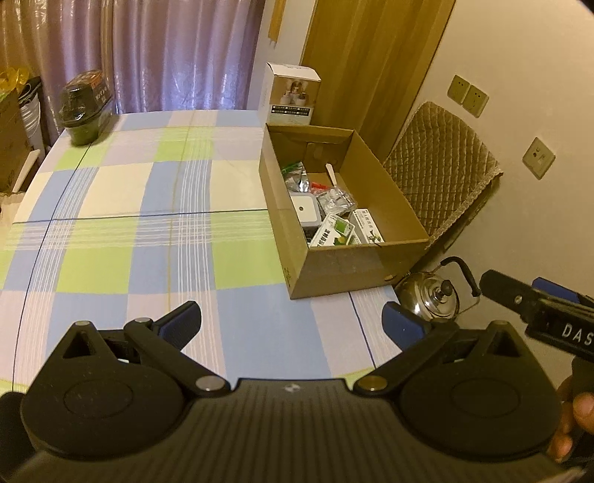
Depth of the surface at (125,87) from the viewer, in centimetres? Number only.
126
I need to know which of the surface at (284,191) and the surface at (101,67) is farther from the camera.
surface at (101,67)
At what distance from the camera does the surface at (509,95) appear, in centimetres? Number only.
55
